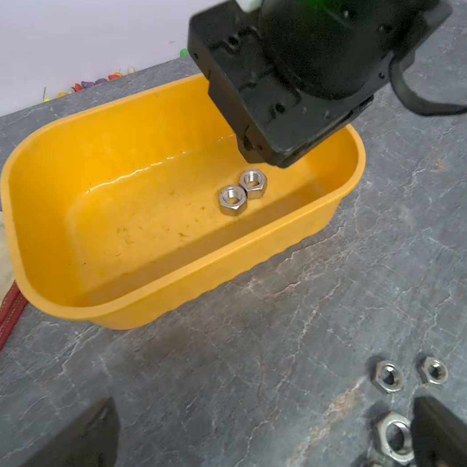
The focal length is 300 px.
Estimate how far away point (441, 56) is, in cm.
41.5
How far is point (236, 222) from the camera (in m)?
0.270
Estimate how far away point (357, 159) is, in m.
0.224
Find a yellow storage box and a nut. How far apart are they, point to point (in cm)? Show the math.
Yellow storage box: pixel (124, 240), depth ≈ 25.9 cm
Nut: pixel (231, 197), depth ≈ 27.8 cm
Difference across the image ≈ 9.8 cm
Depth difference = 27.8 - 25.9 = 1.9 cm
Distance = sqrt(difference across the image^2 + depth difference^2) = sqrt(9.8^2 + 1.9^2) = 10.0 cm
